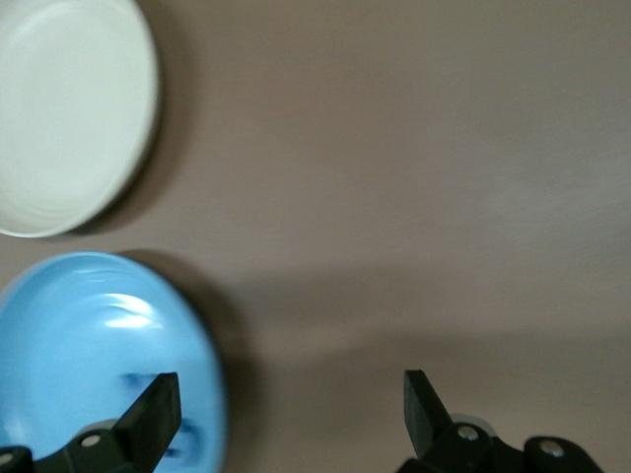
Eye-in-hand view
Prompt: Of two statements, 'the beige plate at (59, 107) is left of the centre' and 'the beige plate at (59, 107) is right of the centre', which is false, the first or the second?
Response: The second

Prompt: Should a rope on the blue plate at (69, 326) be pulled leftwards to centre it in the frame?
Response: No

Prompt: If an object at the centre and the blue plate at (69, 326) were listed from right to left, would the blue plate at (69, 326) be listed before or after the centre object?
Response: After

